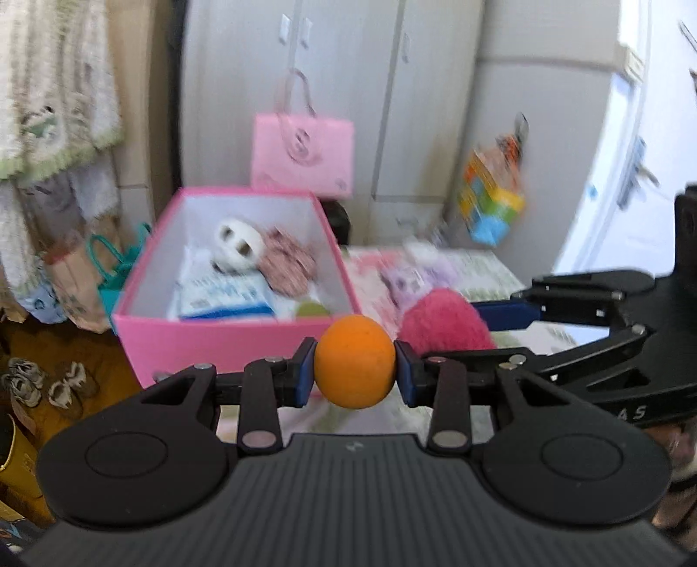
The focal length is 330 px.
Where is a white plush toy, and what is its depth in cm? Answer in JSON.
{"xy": [238, 251], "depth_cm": 41.7}
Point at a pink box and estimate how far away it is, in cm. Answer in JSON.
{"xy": [158, 343], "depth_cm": 21.7}
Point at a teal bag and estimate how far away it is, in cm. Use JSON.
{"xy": [109, 288], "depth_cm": 82.1}
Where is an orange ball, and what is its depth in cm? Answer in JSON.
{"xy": [354, 353], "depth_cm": 12.9}
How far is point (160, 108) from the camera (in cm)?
98.4
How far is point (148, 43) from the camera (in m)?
0.750
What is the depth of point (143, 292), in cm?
26.7
